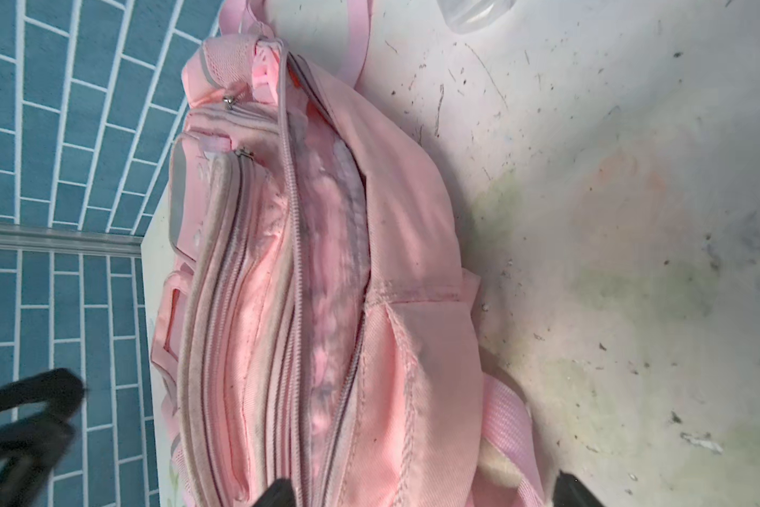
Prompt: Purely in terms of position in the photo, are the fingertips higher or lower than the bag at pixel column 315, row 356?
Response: The fingertips are lower in the photo.

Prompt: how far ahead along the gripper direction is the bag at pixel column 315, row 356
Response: Around 5.7 cm forward.

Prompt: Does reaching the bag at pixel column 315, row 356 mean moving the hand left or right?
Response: Left, I think.

